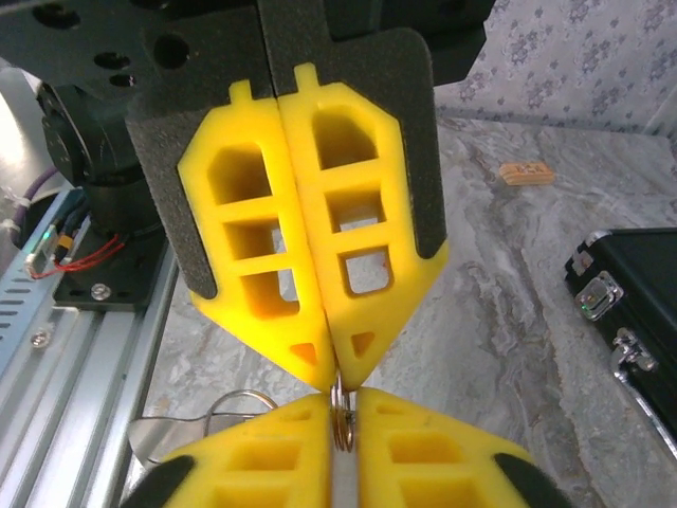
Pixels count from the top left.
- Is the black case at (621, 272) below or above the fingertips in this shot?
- above
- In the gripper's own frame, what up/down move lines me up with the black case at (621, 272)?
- 0.084 meters down
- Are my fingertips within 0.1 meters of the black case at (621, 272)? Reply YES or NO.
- NO
